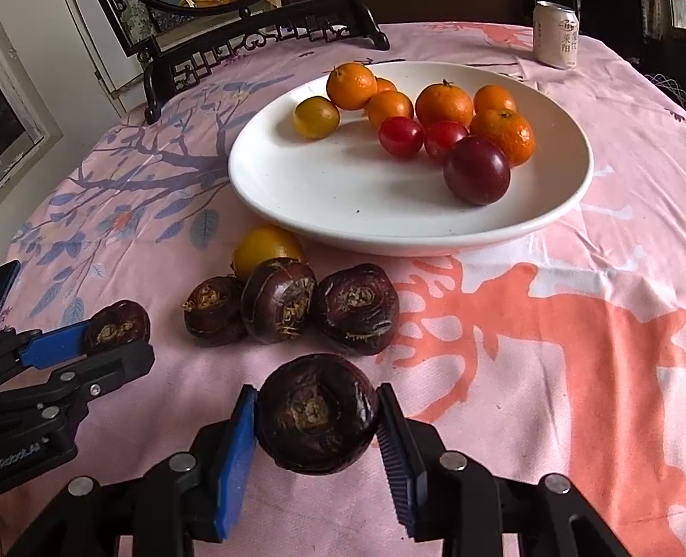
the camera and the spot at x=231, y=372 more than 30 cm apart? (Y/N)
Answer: N.
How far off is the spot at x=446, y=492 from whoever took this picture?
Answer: Approximately 6.9 cm.
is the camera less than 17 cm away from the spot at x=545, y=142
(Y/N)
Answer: N.
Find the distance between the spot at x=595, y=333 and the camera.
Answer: Approximately 14.3 cm.
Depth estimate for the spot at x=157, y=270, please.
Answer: Approximately 23.0 cm.
